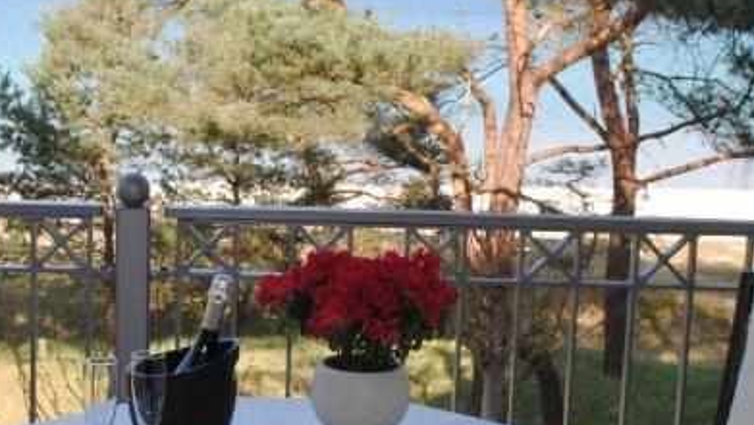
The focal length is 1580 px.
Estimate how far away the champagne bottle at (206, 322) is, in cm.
229.7
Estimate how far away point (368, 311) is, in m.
2.434
